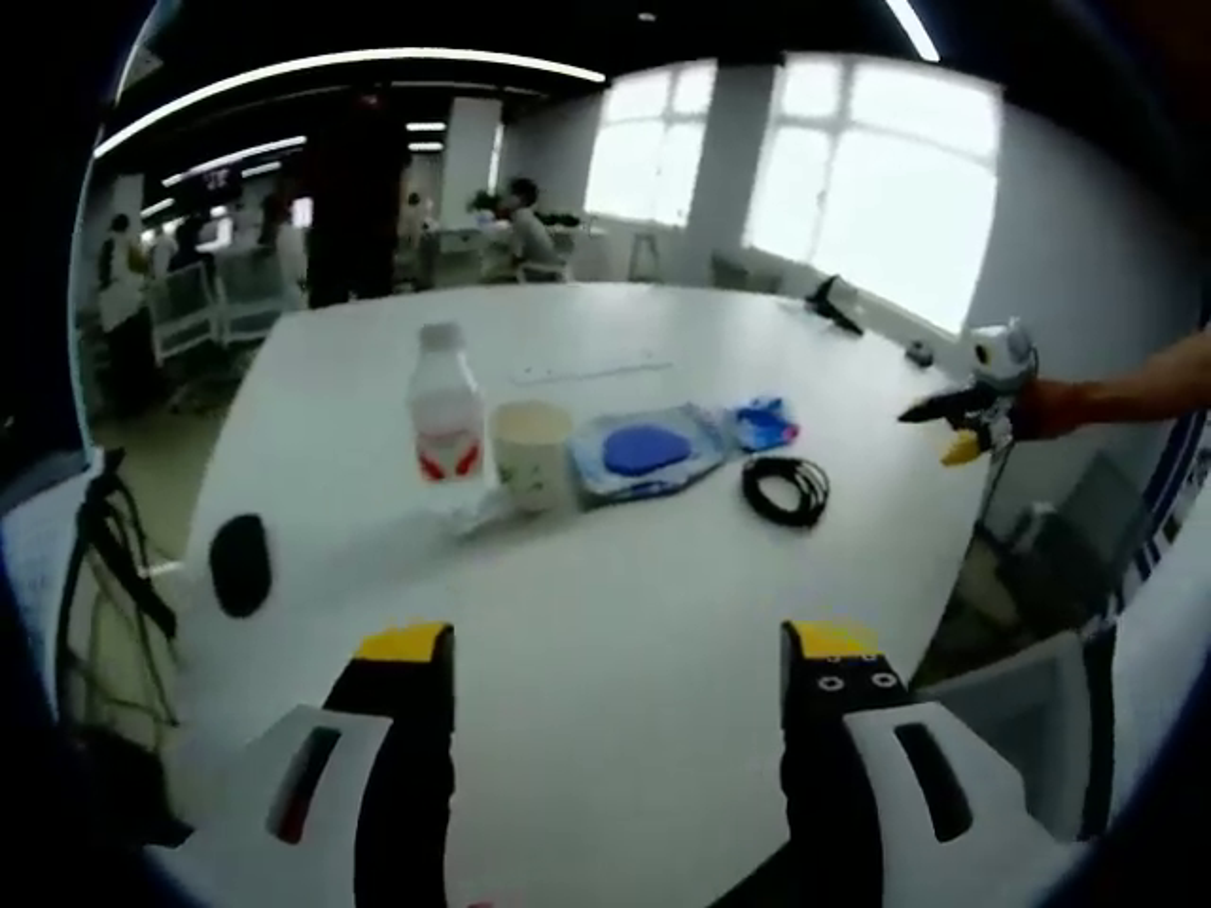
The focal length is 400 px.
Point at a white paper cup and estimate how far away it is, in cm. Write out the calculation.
Location: (532, 430)
Edges: (530, 401), (534, 511)
Apparent size = √((534 - 530)² + (511 - 401)²) = 110 px
Physical size ≈ 9.5 cm
Distance from the camera = focal length × physical size / apparent size = 400 × 9.5 / 110 = 34.5 cm
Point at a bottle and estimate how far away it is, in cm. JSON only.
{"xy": [443, 388], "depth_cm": 24.3}
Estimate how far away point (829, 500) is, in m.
0.442
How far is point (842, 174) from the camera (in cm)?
187.6
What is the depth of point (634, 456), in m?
0.427
